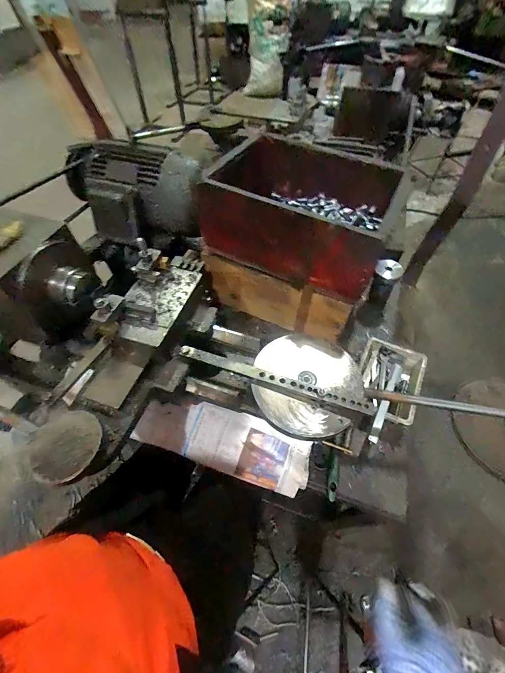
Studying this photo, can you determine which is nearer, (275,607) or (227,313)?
(227,313)

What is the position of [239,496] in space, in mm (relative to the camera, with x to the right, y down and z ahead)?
(-27, 329, 596)

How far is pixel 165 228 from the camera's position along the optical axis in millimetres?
761

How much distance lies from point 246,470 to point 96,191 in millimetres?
691

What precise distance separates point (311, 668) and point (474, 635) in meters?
0.71

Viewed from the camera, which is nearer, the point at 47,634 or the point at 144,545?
the point at 47,634

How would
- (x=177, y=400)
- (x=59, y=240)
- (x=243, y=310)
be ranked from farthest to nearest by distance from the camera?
1. (x=243, y=310)
2. (x=177, y=400)
3. (x=59, y=240)

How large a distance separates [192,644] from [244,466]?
0.24 m

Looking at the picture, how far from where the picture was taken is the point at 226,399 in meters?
0.51

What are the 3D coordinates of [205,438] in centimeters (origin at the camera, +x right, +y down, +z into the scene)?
(-9.2, 19.9, 56.9)

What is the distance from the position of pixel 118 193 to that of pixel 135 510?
26.22 inches

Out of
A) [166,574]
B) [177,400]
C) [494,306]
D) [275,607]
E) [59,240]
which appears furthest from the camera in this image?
[494,306]

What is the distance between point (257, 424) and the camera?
0.56m

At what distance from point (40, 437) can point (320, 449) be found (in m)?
0.46

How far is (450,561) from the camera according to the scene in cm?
114.1

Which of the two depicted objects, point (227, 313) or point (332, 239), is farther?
point (227, 313)

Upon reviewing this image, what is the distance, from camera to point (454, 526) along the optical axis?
1200 millimetres

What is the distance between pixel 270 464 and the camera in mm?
542

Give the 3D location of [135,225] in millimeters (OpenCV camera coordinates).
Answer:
(-297, -283, 739)

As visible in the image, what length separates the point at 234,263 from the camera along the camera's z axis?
0.66 meters

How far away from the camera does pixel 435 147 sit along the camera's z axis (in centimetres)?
100.8

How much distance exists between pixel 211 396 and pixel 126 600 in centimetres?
27.3

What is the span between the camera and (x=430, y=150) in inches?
39.79
